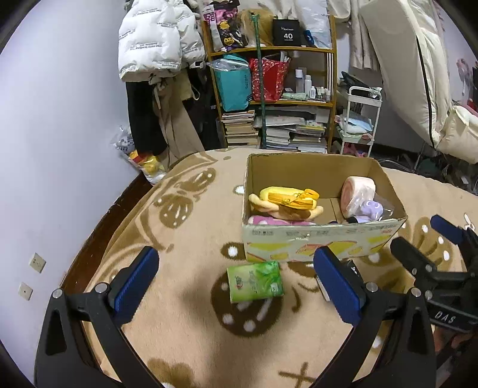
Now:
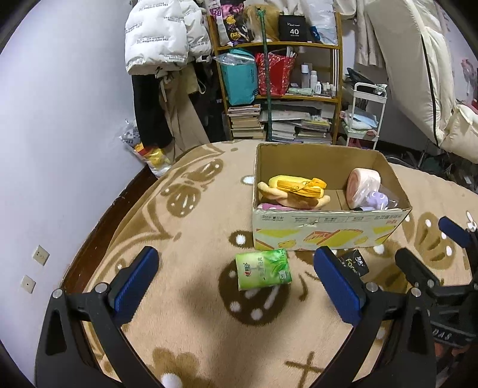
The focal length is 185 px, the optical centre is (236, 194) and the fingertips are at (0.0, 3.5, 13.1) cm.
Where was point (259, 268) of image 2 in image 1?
[251, 281]
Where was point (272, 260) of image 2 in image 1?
[264, 273]
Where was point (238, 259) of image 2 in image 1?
[230, 272]
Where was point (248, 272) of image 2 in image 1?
[240, 285]
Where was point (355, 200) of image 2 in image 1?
[349, 209]
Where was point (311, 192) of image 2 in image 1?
[303, 204]
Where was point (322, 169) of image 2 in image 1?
[316, 178]
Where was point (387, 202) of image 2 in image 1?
[381, 211]
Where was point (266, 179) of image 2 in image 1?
[257, 191]
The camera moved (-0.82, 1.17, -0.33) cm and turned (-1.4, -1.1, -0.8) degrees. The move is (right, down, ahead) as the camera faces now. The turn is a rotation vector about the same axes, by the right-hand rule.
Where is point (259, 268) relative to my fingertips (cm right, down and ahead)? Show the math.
Match in image 1: (251, 281)
Lens distortion: small
With the camera's turn undone = (251, 281) rotated by (1.4, 1.1, 0.8) degrees = (253, 276)
Parallax in y = 276 - 268 = 8 px, too small to triangulate
Depth ≈ 24.0 cm
Right of the camera ≈ 3.2 cm
Down from the camera ≈ 10.2 cm
Offset = (right, down, depth) - fingertips = (3.2, 10.2, 24.0) - (0.0, 3.5, 13.1) = (3.2, 6.7, 10.9) cm
Between the fingers? no
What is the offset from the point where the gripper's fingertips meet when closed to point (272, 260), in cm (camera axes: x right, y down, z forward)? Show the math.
Match in image 1: (264, 273)
Lens distortion: small
With the camera's turn undone = (264, 273) rotated by (1.4, 1.1, 0.8) degrees = (266, 268)
Parallax in y = 268 - 260 = 8 px, too small to triangulate
Depth ≈ 24.7 cm
Right of the camera ≈ 5.1 cm
Down from the camera ≈ 9.3 cm
Offset = (right, down, depth) - fingertips = (5.1, 9.3, 24.7) - (0.0, 3.5, 13.1) = (5.1, 5.8, 11.6) cm
Between the fingers? no
